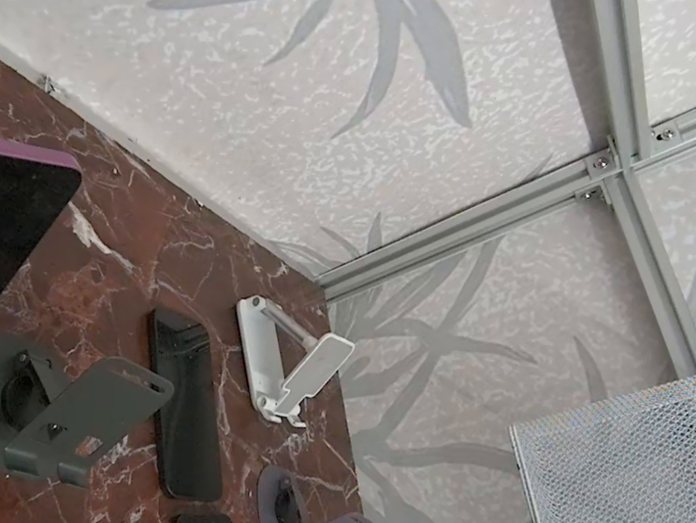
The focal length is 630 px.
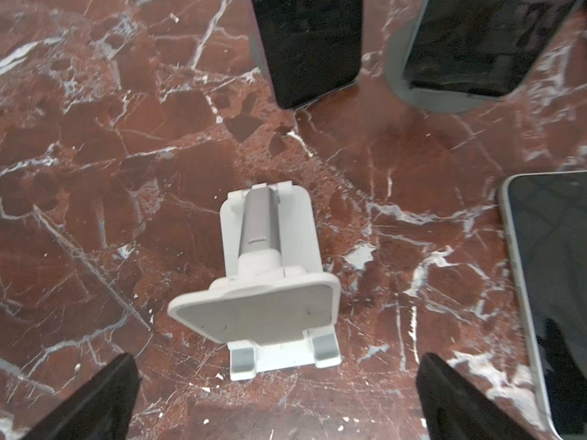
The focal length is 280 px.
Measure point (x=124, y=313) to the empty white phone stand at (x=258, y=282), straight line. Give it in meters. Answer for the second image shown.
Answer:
0.154
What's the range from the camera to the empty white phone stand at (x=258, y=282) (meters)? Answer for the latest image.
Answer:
0.100
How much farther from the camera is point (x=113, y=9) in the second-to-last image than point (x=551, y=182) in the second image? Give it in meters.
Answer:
0.293
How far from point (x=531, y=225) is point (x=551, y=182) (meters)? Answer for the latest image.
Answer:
0.032
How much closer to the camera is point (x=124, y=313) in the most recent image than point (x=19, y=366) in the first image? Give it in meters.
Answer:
0.152
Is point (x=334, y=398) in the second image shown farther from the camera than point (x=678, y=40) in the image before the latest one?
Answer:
No
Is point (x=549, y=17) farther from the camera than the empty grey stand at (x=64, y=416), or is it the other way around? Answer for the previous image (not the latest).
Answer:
point (x=549, y=17)
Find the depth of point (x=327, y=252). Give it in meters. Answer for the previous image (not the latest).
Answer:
0.872
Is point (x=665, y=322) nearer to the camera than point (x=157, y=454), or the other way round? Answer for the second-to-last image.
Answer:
point (x=157, y=454)
